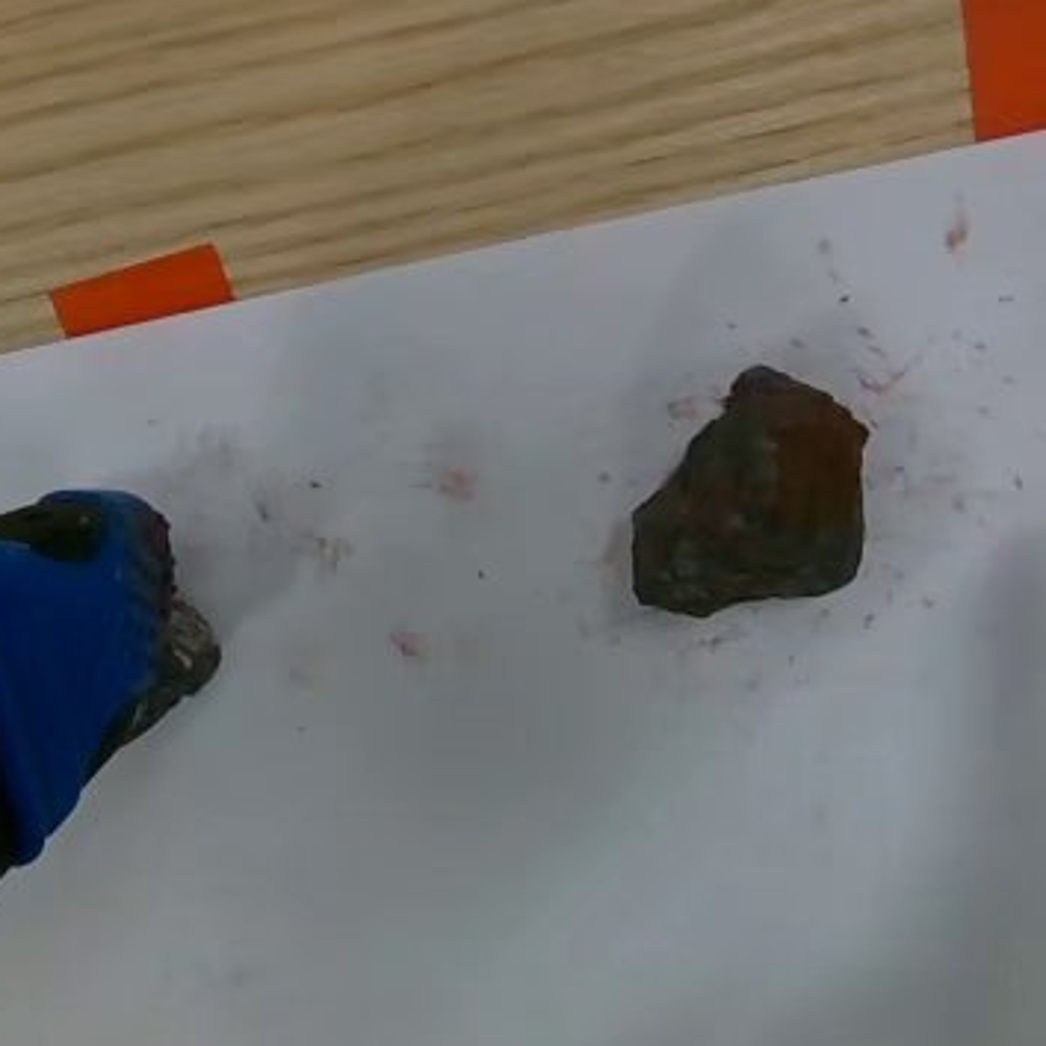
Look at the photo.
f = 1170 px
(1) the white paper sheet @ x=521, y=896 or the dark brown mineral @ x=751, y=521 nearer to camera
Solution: The dark brown mineral
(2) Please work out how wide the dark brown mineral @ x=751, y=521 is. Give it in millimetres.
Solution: ~21 mm
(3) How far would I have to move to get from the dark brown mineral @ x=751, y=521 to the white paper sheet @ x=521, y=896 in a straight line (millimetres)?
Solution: ~64 mm
